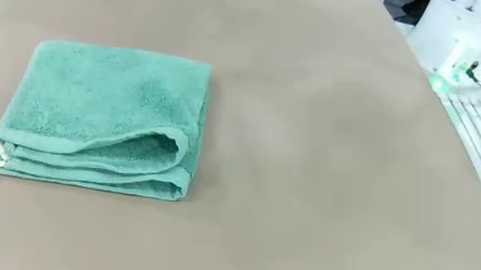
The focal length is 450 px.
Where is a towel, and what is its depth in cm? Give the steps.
Location: (104, 116)
Edges: (10, 102), (202, 132)
Apparent span = √((202 - 10)² + (132 - 102)²) = 194 px
True span ≈ 18.2 cm
Depth = focal length × true span / apparent span = 450 × 18.2 / 194 = 42.2 cm
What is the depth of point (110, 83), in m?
0.434
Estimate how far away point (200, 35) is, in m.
0.536
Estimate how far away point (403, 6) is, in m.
2.460
